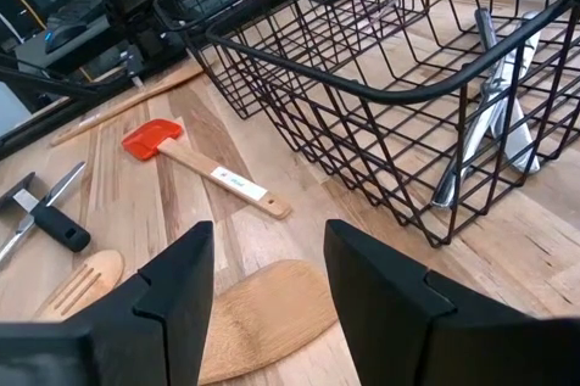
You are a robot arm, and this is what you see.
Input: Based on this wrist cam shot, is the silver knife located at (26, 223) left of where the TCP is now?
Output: Yes
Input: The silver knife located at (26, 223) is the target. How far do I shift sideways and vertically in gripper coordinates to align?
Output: Left 259 mm, down 163 mm
